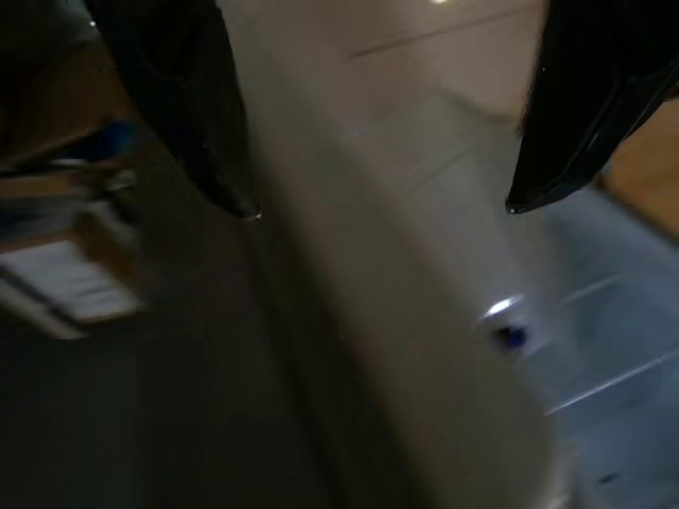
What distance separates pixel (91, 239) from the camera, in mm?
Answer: 880
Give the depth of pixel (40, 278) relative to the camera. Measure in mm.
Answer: 911
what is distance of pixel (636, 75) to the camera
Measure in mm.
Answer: 67
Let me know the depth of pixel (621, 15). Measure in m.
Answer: 0.069
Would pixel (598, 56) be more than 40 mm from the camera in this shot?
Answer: yep
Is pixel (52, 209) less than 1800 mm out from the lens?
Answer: yep
